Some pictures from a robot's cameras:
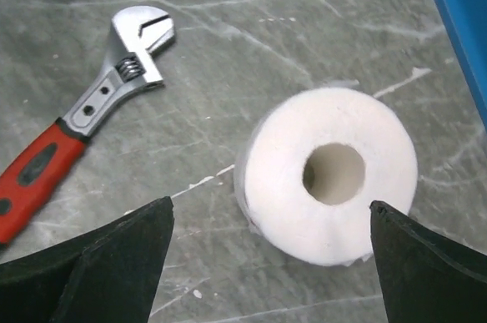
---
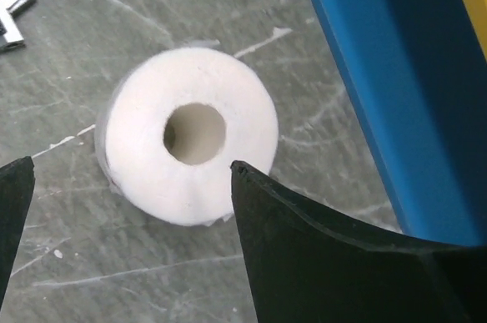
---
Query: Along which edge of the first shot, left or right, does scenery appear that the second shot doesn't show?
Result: Left
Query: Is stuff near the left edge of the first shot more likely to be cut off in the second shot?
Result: Yes
